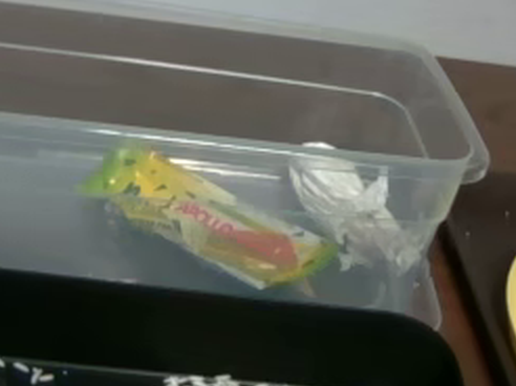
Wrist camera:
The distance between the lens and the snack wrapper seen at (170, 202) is 26.9 cm.
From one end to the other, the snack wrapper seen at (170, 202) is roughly 10.1 cm.
